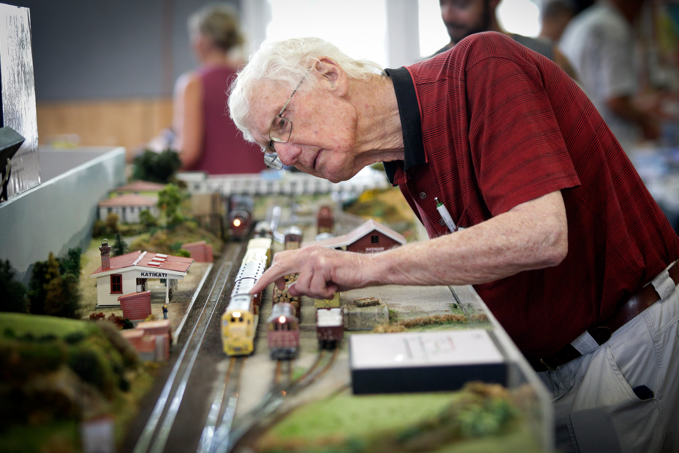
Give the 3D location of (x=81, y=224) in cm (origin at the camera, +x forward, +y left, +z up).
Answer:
(265, 118, 1)

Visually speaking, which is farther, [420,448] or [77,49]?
[77,49]

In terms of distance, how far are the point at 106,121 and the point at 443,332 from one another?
9.02 meters

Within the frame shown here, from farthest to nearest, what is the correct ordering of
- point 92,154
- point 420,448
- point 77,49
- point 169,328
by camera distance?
point 77,49 → point 92,154 → point 169,328 → point 420,448

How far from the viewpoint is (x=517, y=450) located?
1.02 metres

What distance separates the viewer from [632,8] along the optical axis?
752cm

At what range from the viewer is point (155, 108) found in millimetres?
9356

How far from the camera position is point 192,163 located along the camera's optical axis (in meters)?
5.33

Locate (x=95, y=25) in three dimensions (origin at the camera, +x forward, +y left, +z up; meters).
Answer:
(9.15, 3.86, 3.17)

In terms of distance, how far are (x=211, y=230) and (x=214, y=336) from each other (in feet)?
4.55

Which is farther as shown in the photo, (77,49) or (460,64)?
(77,49)

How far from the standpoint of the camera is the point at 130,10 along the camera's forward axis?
30.1 feet

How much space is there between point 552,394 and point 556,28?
5.33 m

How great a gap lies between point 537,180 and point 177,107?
4514 mm

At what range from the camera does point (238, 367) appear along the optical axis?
156 centimetres

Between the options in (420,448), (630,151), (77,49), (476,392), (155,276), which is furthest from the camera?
(77,49)

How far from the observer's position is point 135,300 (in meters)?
1.92

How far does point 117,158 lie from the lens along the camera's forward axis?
387cm

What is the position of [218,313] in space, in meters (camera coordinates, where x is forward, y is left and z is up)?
(1.96, 0.41, -0.29)

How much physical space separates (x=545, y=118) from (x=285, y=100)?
31.3 inches

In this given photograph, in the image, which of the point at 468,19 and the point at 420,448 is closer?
the point at 420,448

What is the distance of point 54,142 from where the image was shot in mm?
6085

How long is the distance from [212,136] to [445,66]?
12.5 ft
